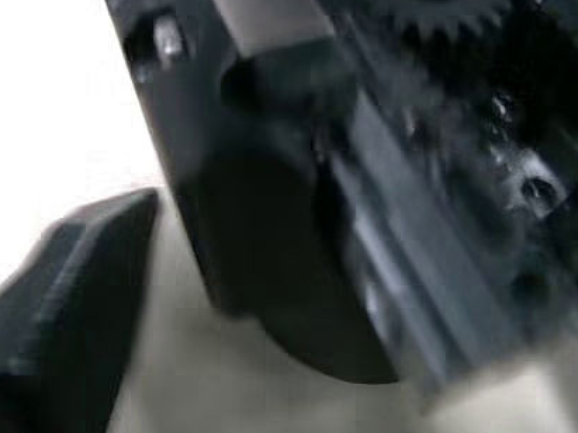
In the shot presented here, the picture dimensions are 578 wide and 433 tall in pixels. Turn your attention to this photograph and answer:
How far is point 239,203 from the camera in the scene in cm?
6.0

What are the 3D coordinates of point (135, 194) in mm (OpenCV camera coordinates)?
(-26, -4, 94)

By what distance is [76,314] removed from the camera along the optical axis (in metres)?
0.069

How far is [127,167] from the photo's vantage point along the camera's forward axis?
116mm

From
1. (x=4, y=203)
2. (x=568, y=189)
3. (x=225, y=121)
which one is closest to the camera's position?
(x=225, y=121)

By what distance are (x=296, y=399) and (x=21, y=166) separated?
2.88 inches

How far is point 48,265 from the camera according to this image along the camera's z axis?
72 mm

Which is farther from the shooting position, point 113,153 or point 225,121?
point 113,153

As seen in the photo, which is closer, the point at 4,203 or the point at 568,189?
the point at 568,189

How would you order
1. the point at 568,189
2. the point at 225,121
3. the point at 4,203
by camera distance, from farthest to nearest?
the point at 4,203
the point at 568,189
the point at 225,121

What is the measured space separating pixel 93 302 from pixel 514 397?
6.8 cm

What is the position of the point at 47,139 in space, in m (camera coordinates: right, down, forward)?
(-0.052, -0.017, 0.120)

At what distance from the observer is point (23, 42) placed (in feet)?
0.446

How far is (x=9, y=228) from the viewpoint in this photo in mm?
108

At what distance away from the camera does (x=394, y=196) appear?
0.182 feet

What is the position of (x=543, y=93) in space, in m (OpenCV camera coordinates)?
(0.034, -0.017, 0.072)

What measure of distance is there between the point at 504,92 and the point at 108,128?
0.272ft

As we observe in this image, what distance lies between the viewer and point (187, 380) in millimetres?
93

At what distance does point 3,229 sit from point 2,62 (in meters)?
0.049

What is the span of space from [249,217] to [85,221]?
0.098 feet

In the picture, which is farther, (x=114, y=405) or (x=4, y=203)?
(x=4, y=203)

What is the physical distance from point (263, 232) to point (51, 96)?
0.284 ft

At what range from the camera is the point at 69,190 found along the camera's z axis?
0.112 m
